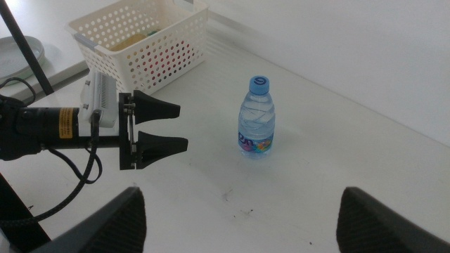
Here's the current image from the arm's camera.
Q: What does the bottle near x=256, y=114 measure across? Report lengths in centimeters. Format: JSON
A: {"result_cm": 5.8}
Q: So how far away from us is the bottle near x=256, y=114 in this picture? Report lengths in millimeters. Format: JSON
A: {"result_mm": 517}
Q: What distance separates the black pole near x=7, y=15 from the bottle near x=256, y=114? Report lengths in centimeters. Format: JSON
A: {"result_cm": 48.0}
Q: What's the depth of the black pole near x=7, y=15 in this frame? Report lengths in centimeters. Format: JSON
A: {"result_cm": 56.8}
